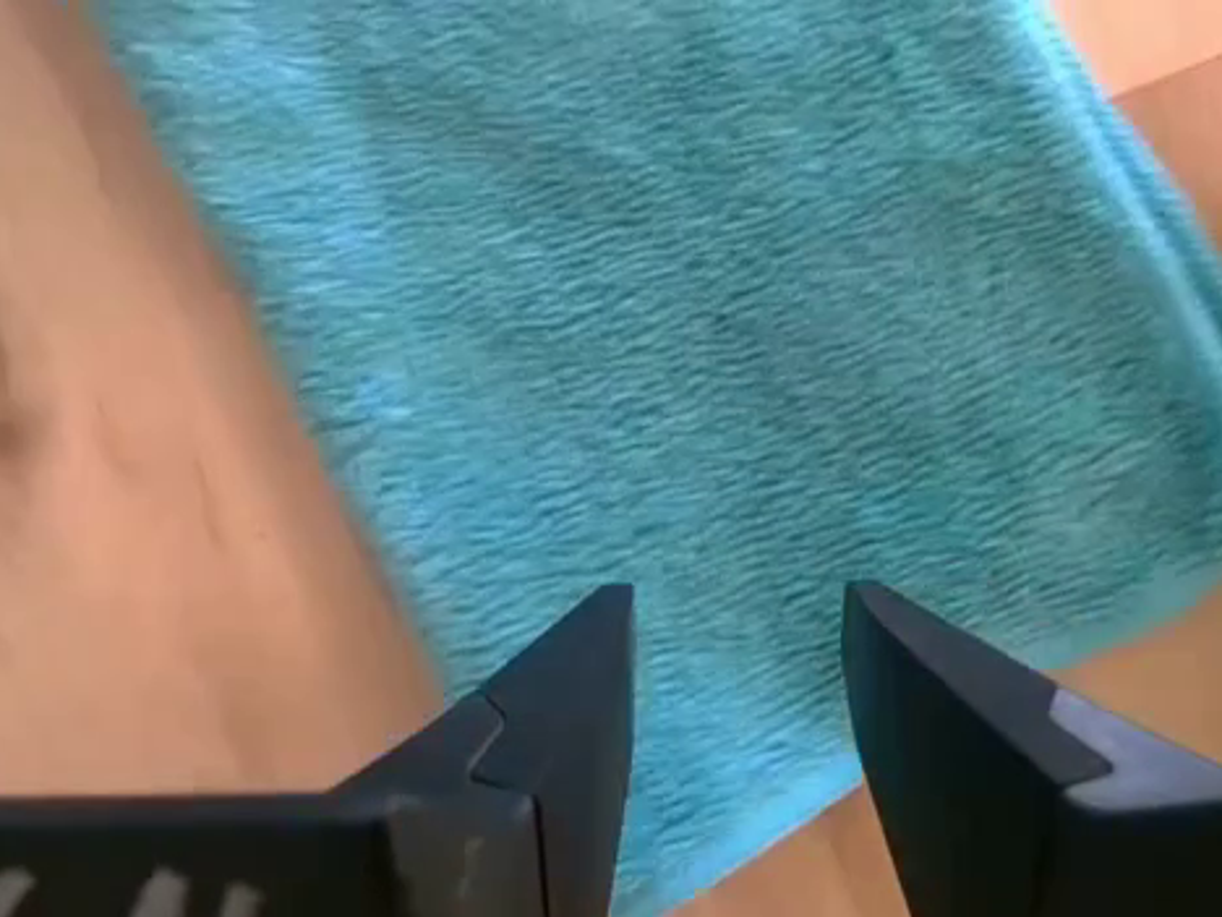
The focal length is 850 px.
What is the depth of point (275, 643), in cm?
14.8
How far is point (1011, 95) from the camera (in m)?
0.147
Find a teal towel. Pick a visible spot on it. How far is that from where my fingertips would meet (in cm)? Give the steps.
Where the fingertips would meet: at (735, 618), depth ≈ 10.9 cm
Teal towel: at (753, 304), depth ≈ 14.8 cm
Ahead = object depth − fingertip depth = 14.8 − 10.9 = 3.9 cm
Right of the fingertips ≈ 0.7 cm
Down from the fingertips ≈ -4.8 cm
Distance = √(ahead² + right² + down²) = √(3.9² + 0.7² + (-4.8)²) = 6.2 cm
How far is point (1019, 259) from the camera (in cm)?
14.8
